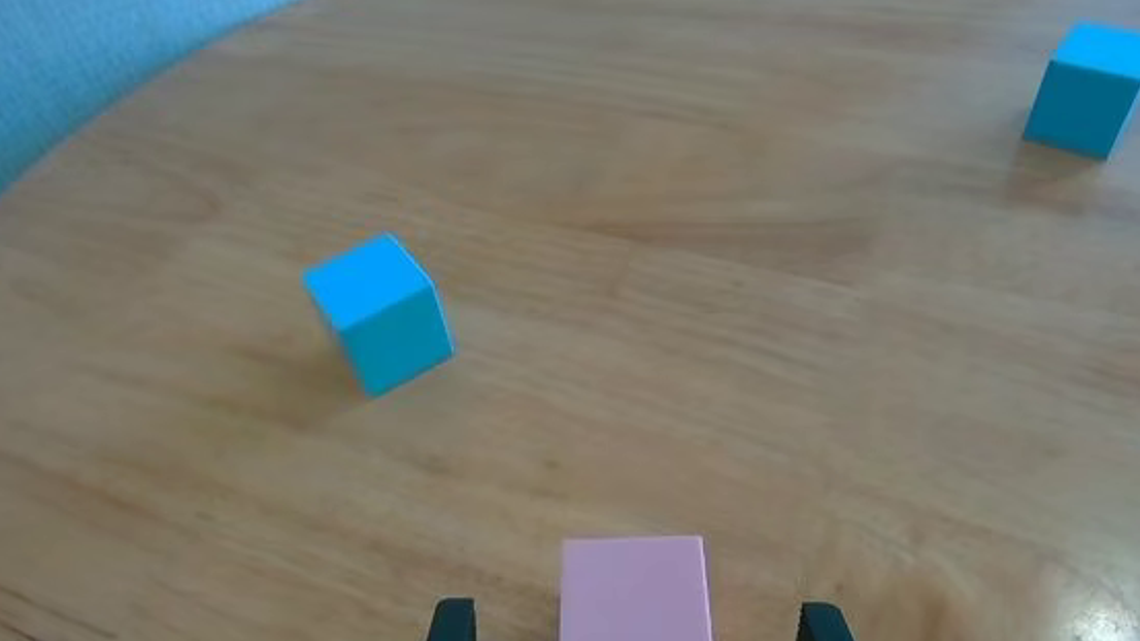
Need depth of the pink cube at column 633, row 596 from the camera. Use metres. Roughly 0.161 metres.
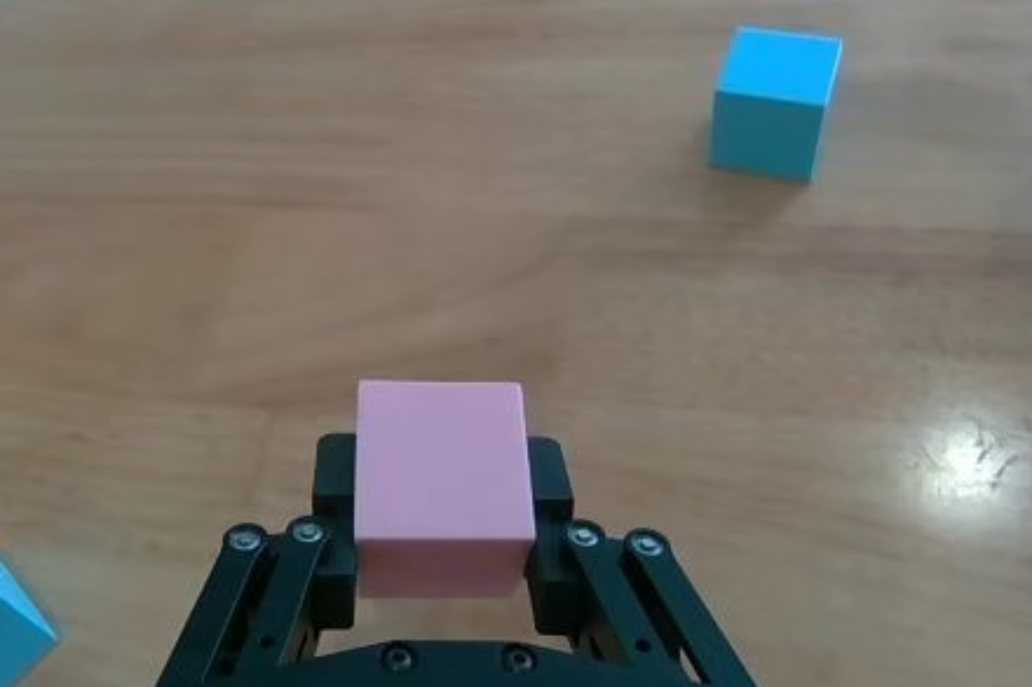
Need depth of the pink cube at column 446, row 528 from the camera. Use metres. Roughly 0.145 metres.
